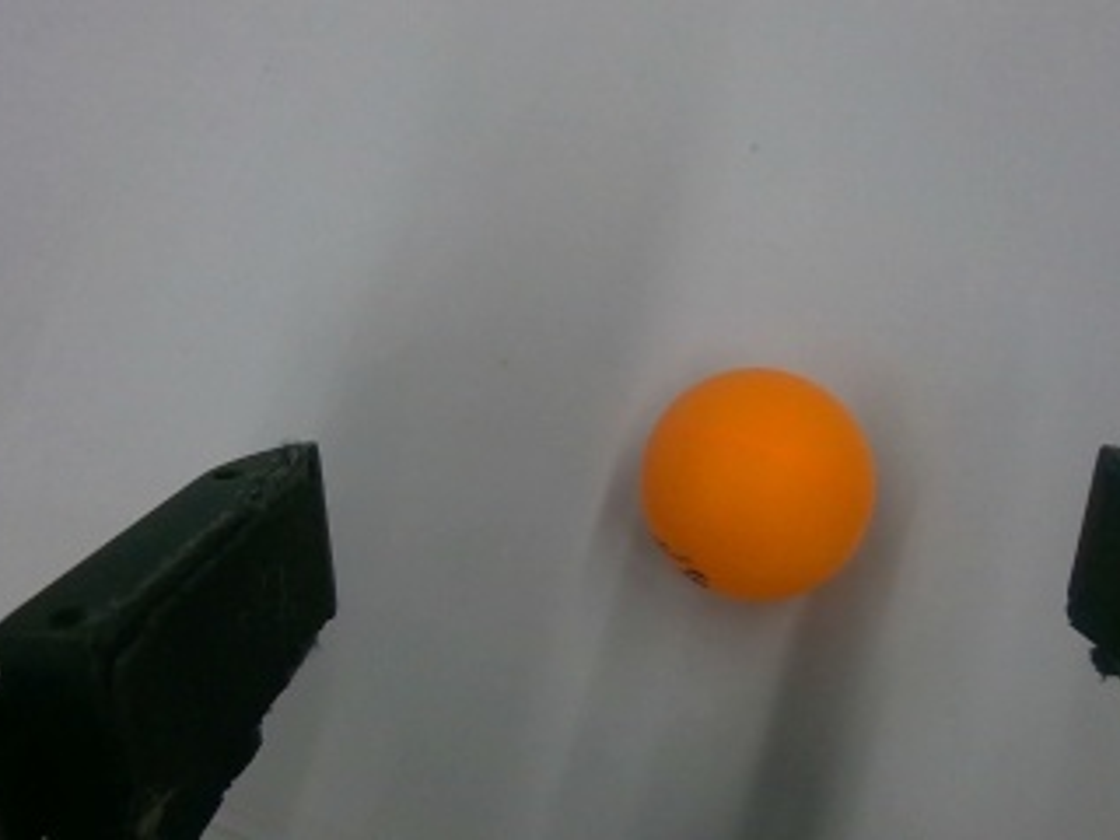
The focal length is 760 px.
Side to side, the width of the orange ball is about 4 centimeters.
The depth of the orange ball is 12 centimeters.
